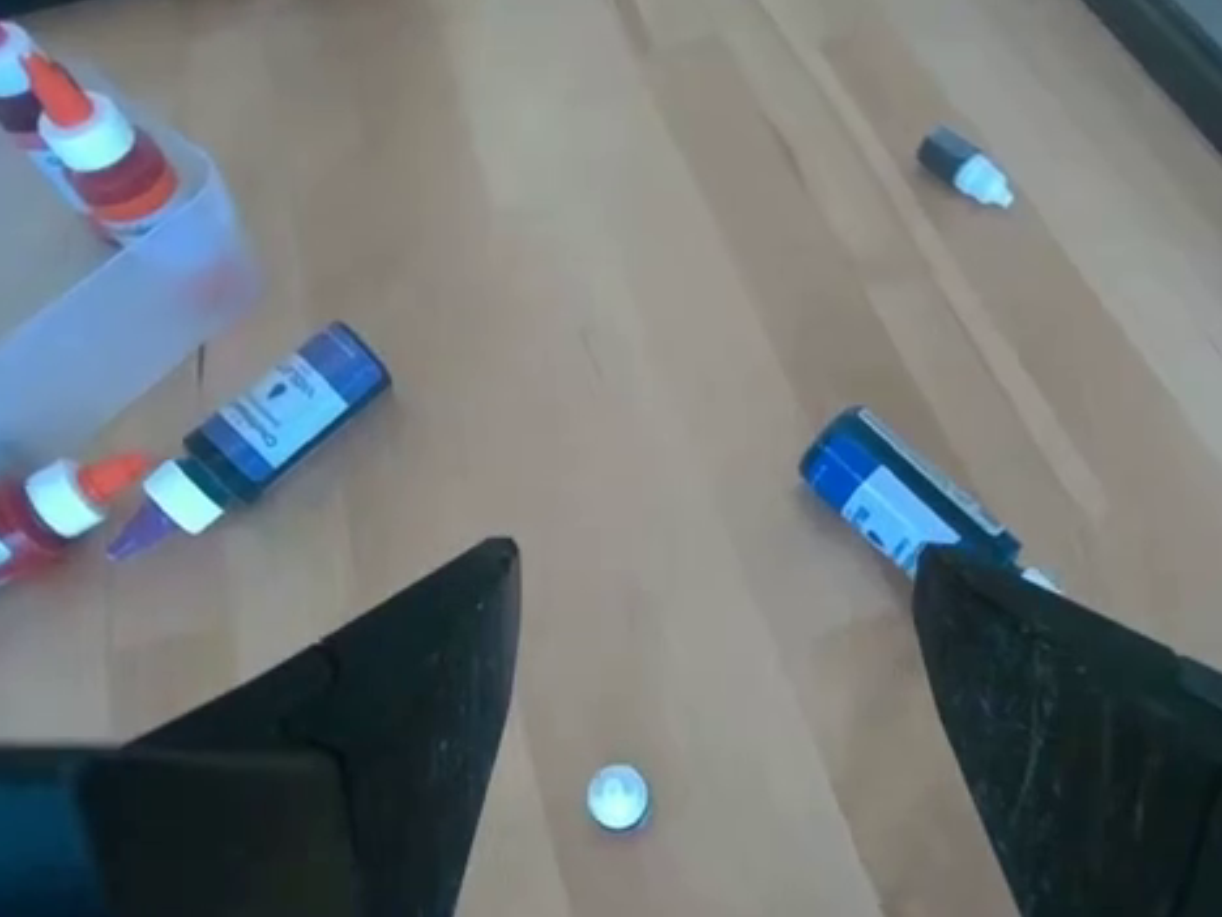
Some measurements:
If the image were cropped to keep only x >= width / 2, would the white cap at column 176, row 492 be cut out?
Yes

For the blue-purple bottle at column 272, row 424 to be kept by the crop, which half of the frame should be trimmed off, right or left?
Right

